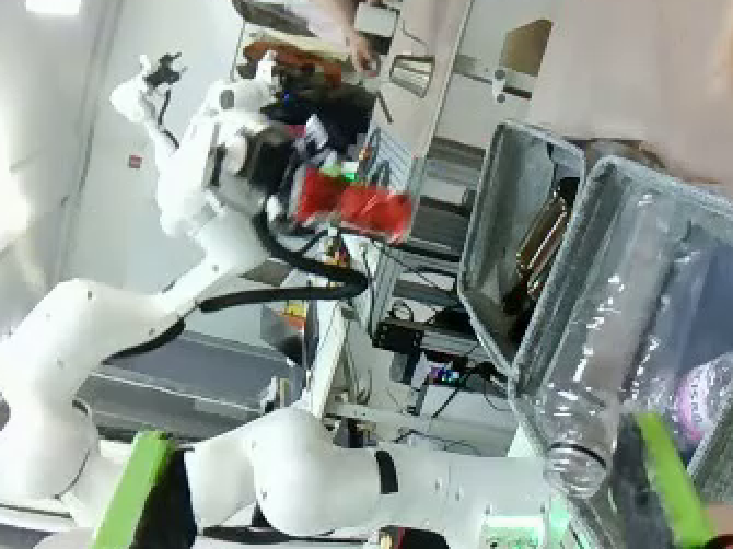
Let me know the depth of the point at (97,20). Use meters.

4.792 meters

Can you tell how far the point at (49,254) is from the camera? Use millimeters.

4843 millimeters

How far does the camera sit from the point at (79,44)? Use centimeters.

456.8 centimeters

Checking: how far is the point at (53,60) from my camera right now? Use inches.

167.0 inches

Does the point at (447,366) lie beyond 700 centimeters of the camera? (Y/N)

N

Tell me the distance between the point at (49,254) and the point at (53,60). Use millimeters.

1282 millimeters

